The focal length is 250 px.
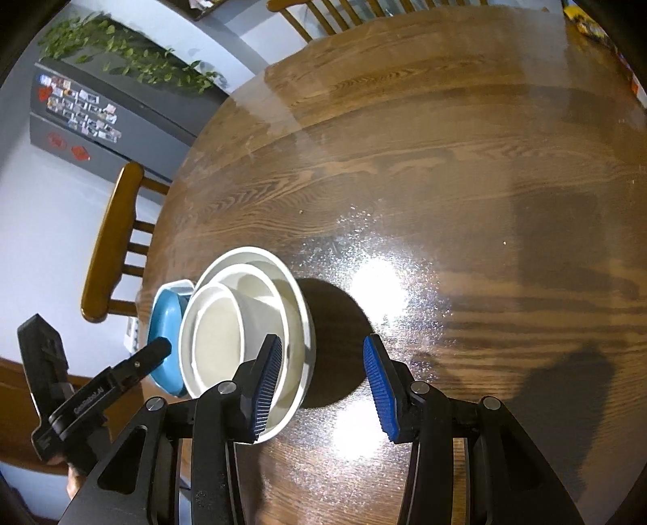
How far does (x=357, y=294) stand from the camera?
163 mm

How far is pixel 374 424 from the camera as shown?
0.132m

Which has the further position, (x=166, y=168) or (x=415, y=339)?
(x=166, y=168)

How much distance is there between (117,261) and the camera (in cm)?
43.1

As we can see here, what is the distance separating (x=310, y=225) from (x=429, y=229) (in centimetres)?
9.5

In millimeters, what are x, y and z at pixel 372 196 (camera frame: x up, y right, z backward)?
(59, 38, -175)

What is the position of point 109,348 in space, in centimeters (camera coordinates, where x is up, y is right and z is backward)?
(-48.5, -141.7, -119.1)

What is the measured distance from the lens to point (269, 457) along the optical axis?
0.535 feet

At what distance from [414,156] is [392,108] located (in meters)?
0.070

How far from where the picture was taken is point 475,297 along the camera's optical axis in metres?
0.121

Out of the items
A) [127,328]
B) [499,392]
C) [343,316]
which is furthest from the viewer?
[127,328]

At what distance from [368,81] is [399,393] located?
0.296 m

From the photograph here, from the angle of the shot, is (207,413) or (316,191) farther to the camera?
(316,191)

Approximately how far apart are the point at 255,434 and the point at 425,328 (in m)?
0.107

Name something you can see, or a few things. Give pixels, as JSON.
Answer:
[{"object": "dark fridge", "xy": [109, 117]}]

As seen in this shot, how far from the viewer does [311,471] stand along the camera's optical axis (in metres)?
0.142

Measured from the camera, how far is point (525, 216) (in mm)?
112

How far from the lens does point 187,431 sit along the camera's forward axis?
0.208 ft
